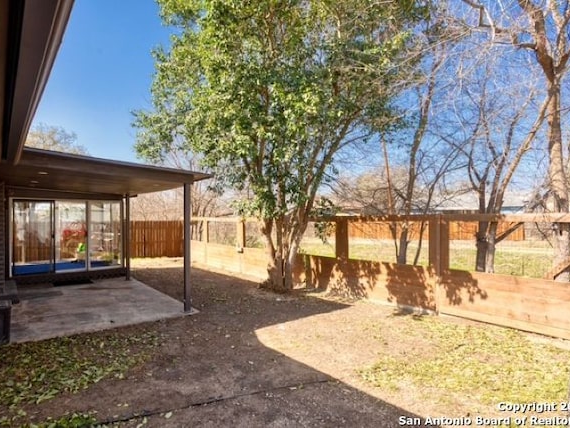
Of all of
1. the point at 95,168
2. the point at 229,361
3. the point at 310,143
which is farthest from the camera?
the point at 310,143

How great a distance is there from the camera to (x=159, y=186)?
23.0 feet

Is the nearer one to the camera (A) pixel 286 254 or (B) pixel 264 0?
(B) pixel 264 0

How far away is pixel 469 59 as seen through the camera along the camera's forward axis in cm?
519

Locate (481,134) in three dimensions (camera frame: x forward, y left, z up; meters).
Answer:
(6.20, -3.37, 1.36)

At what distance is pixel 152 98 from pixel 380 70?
6128 mm

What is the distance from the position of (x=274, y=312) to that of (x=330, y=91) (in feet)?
13.1

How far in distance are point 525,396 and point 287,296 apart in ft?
15.0

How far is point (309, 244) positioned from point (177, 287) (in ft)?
10.6

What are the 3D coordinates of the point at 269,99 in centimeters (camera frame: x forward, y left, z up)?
(648, 30, 209)

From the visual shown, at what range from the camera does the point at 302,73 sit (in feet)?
19.9

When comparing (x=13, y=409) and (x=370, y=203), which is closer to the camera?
(x=13, y=409)

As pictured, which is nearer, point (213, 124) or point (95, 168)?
point (95, 168)

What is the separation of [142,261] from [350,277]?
8343mm

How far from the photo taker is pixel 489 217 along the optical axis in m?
5.39

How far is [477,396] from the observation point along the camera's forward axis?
10.7 ft

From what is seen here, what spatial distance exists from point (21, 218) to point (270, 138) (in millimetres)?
6512

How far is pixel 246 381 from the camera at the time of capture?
3463 millimetres

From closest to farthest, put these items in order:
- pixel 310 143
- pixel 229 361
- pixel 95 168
pixel 229 361, pixel 95 168, pixel 310 143

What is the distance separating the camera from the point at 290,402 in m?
3.08

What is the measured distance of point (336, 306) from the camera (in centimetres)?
651

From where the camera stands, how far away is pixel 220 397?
10.3ft

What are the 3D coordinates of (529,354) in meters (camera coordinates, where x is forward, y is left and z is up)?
(4.27, -2.87, -1.65)
